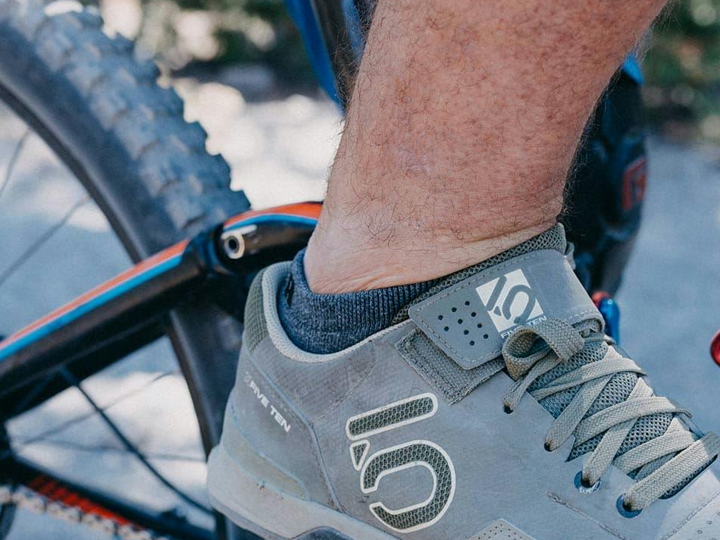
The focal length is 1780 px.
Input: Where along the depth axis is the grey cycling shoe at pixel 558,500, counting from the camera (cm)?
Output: about 67.5 cm
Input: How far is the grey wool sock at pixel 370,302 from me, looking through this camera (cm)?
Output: about 68.8 cm
